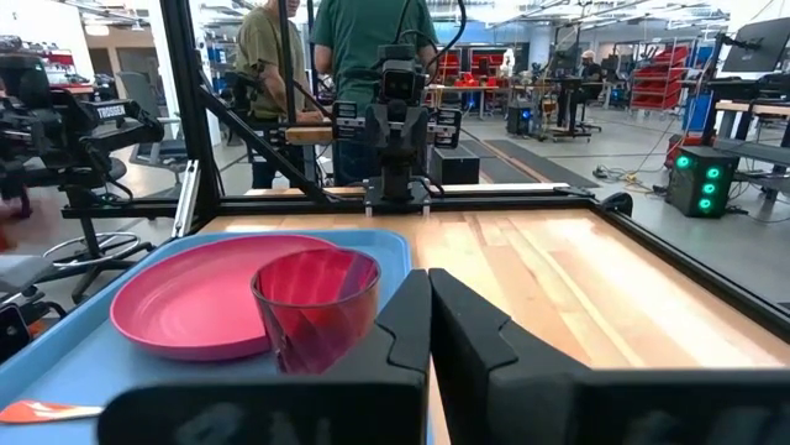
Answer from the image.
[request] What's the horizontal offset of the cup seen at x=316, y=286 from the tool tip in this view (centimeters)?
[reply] 7.4 cm left
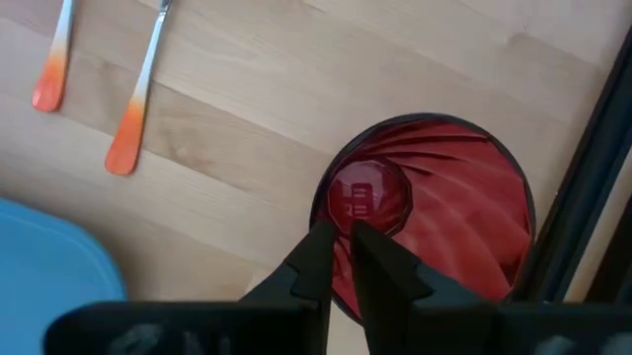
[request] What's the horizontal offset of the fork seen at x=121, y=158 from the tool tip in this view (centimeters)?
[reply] 14.5 cm left
